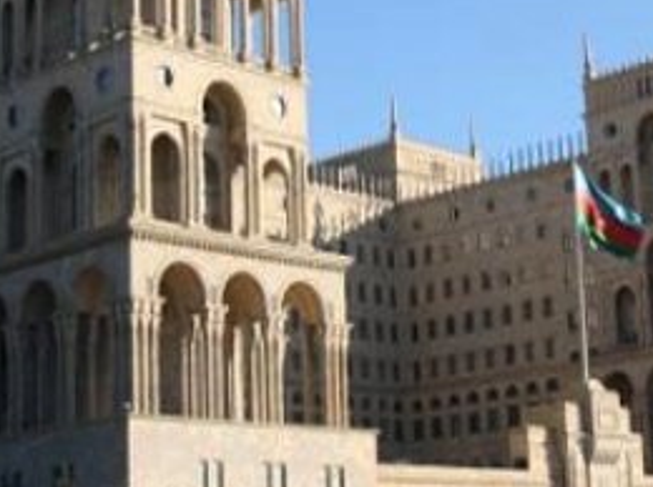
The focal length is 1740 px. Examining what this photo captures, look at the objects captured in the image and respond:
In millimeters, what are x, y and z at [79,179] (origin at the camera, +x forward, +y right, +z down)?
(74640, -10658, -2758)

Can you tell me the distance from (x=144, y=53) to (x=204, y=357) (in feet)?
42.6

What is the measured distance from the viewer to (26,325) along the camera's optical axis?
251 ft

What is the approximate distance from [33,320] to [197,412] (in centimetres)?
885

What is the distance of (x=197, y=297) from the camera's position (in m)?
73.1

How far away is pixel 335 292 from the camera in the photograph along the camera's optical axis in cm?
7832

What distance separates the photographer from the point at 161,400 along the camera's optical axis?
75172 mm

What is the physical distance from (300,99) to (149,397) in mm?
17153

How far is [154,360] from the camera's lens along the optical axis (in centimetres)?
6965

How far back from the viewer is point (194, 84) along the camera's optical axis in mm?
74662

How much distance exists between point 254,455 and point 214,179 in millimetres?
13340

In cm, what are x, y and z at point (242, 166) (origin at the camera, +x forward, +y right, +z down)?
(7716, -375, -341)

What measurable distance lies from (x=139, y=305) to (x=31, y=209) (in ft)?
34.5

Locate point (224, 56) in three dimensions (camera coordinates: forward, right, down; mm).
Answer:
(76335, -4500, -8264)

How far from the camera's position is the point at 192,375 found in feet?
243

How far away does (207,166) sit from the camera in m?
77.2

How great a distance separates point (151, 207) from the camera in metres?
74.2

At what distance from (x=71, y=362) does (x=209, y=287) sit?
6.46 m
